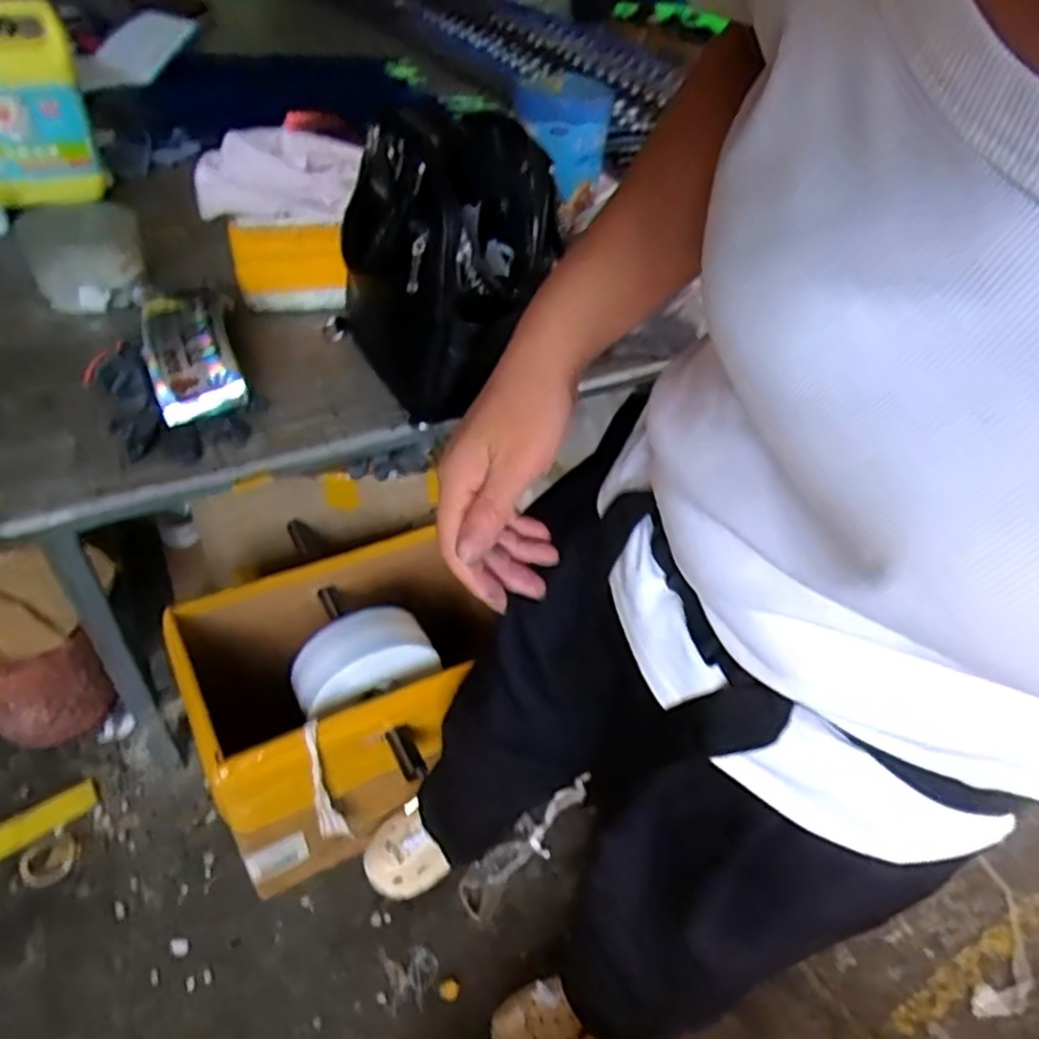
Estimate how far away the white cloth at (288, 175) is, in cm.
76.3
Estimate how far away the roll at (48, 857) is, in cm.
109.4
